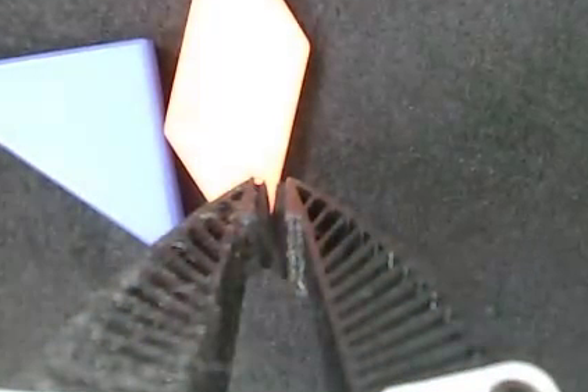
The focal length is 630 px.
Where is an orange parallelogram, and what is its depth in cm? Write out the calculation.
Position in the image: (245, 46)
Edge pixels: (182, 42), (305, 70)
Size in the image = sqrt((305 - 182)^2 + (70 - 42)^2) = 126 px
Real size: about 2.7 cm
Distance = focal length * real size / size in the image = 630 * 2.7 / 126 = 13.5 cm
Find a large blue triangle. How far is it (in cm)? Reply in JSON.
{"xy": [78, 113], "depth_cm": 13.2}
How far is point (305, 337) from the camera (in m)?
0.145
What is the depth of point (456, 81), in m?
0.142
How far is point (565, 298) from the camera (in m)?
0.148
